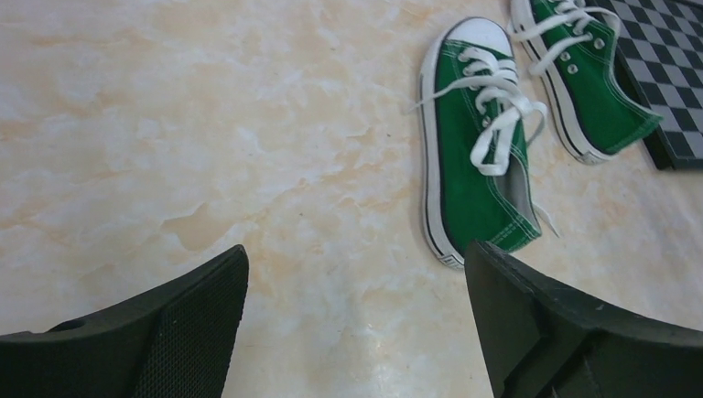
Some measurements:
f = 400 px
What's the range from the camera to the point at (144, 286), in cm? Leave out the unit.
23.3
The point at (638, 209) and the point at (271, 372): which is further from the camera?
point at (638, 209)
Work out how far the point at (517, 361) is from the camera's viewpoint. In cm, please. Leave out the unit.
9.9
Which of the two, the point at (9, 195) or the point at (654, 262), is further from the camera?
point at (654, 262)
